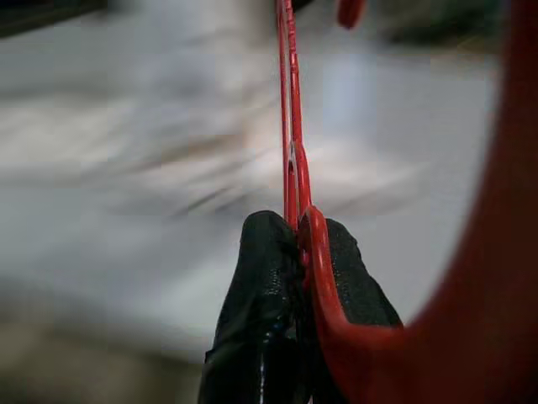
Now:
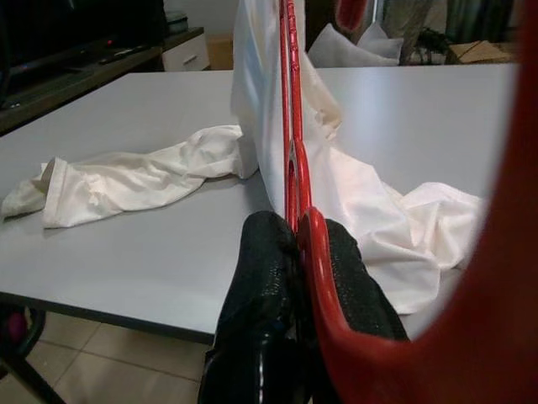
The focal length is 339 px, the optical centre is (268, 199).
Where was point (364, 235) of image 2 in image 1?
hidden
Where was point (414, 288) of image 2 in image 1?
hidden
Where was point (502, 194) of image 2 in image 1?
on the gripper
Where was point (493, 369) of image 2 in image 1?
on the gripper
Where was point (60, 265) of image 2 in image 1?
out of view
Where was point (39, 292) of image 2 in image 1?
out of view
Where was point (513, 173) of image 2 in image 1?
on the gripper
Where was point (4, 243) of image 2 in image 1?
out of view
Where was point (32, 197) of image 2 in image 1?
out of view
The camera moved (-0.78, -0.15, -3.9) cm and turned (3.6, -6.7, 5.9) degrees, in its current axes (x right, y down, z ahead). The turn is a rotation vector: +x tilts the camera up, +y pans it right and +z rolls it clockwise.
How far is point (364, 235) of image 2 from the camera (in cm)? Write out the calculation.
Same point in image 1: hidden, so can't triangulate
Estimated depth ≈ 24.7 cm
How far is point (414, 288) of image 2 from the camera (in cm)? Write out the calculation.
Same point in image 1: hidden, so can't triangulate
Estimated depth ≈ 25.0 cm
